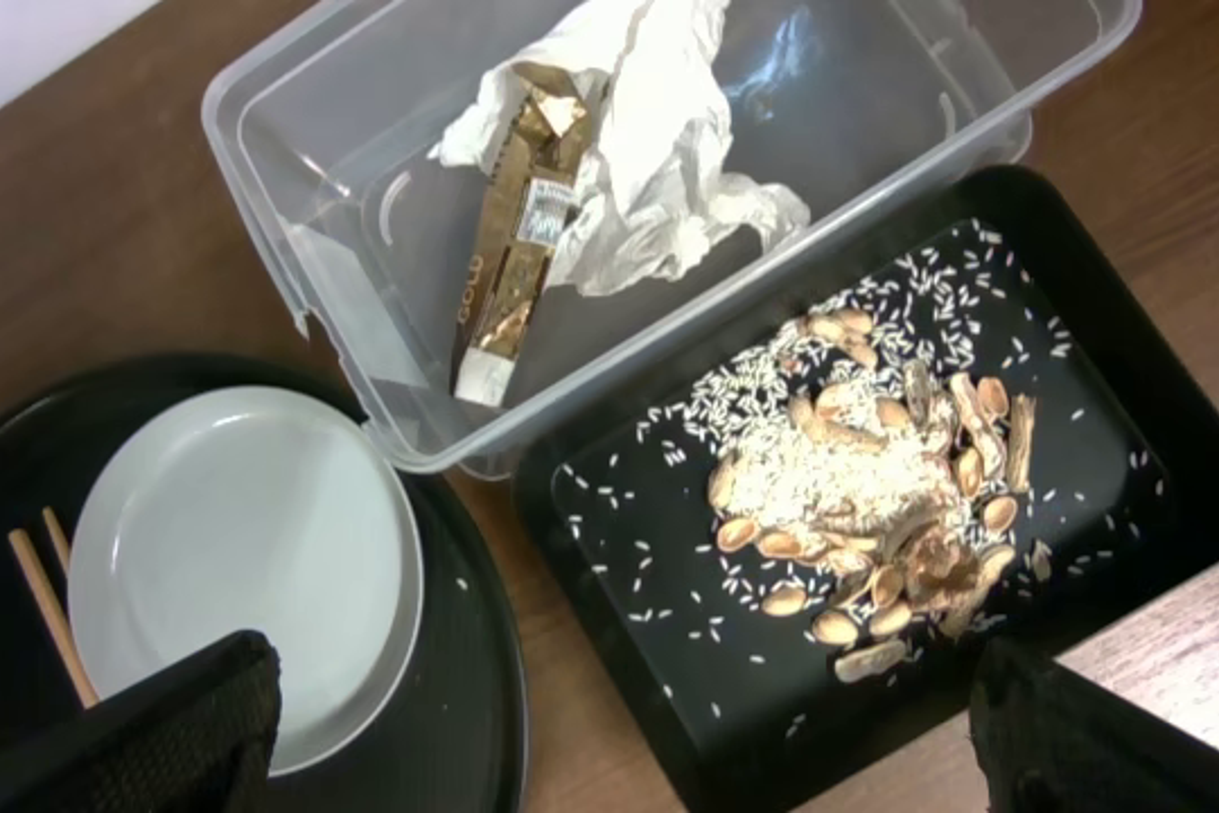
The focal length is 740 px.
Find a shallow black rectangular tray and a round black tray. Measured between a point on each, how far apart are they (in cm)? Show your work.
Shallow black rectangular tray: at (759, 730), depth ≈ 33.7 cm
Round black tray: at (439, 755), depth ≈ 35.2 cm
Gap in the image plane ≈ 15.3 cm
Depth gap = 35.2 - 33.7 = 1.5 cm
Total distance = sqrt(gap in the image plane^2 + depth gap^2) = sqrt(15.3^2 + 1.5^2) = 15.4 cm
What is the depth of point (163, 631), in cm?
37.3
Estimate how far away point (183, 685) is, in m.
0.08
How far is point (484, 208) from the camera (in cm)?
35.4
